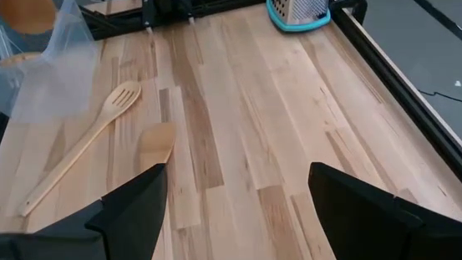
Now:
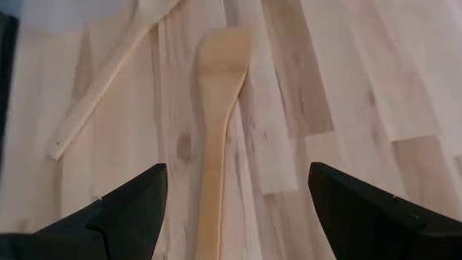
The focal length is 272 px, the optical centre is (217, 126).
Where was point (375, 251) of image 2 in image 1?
on the gripper
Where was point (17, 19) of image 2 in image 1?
[8, 117]
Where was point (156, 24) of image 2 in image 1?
[114, 120]
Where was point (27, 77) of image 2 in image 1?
[8, 156]
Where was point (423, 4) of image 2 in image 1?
[274, 110]
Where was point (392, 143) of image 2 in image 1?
[257, 190]
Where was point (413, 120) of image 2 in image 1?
[269, 176]
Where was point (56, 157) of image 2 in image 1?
[24, 214]
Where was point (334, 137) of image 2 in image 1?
[224, 188]
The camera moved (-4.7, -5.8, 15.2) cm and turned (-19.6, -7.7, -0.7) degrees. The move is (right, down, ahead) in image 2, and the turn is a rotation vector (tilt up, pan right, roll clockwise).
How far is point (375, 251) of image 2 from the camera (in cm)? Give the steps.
Match in image 1: it moves with the camera, so can't triangulate
Estimated depth ≈ 6.9 cm
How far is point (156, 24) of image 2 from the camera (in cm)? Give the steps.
Match in image 1: (114, 120)
Lens distortion: small
With the camera's turn undone = (114, 120) rotated by (19.6, 7.7, 0.7) degrees = (149, 23)
Disparity in x = 149 - 156 = -7 px, too small to triangulate
Estimated depth ≈ 35.1 cm
